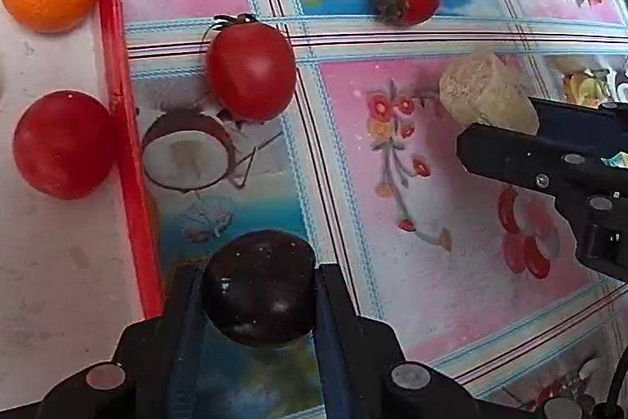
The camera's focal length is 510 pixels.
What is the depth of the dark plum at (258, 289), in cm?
11.9
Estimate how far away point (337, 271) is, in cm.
11.4
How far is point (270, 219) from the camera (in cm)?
17.9
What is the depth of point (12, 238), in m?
0.15
